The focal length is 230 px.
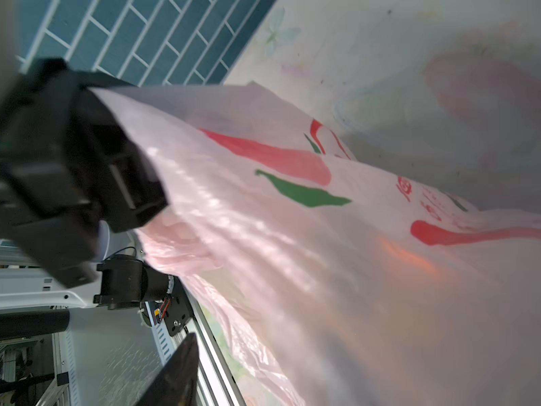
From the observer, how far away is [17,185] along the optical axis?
0.067m

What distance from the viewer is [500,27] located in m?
0.318

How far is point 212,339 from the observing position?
0.403 m

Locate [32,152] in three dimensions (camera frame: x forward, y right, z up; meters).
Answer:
(0.067, -0.075, 0.015)

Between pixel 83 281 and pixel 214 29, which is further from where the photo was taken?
pixel 214 29

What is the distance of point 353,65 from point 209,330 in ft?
1.670

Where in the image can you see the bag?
[312, 246]

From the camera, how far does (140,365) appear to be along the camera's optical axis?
469mm

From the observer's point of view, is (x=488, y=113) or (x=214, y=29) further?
(x=214, y=29)

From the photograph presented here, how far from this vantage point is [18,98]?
0.275ft

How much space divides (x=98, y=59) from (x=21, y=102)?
488 mm

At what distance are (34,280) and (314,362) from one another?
0.416 m

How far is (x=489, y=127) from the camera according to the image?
0.968 feet

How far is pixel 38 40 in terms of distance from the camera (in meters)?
0.374

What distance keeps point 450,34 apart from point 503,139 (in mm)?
162

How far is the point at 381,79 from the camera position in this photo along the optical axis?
1.234 ft

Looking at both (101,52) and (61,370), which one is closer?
(101,52)

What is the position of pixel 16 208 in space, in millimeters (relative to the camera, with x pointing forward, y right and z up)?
(69, -83, -2)
